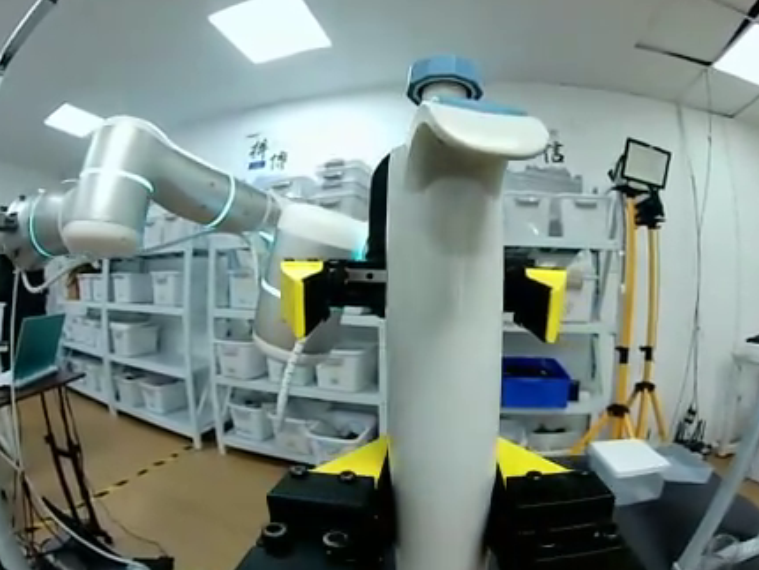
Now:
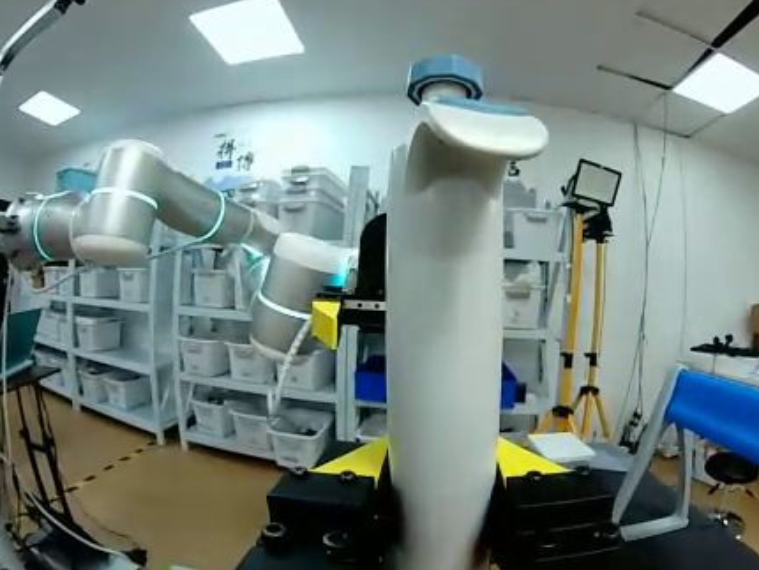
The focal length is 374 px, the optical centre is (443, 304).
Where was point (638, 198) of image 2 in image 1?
[686, 181]
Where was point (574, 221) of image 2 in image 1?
[625, 205]
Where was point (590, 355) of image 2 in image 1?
[645, 349]
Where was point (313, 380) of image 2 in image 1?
[355, 381]
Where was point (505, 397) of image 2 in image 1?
[554, 396]
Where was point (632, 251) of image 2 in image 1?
[684, 237]
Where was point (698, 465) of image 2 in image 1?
[756, 465]
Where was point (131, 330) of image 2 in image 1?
[167, 335]
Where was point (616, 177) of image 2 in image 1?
[666, 157]
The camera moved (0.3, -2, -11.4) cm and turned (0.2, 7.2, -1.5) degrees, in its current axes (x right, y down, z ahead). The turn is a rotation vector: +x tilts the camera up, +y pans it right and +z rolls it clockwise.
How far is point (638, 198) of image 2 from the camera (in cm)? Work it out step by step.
Same point in image 1: (686, 181)
Lens distortion: too large to triangulate
Estimated depth ~ 251.7 cm
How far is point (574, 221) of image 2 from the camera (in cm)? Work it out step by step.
Same point in image 1: (625, 205)
Lens distortion: too large to triangulate
Estimated depth ~ 184.0 cm
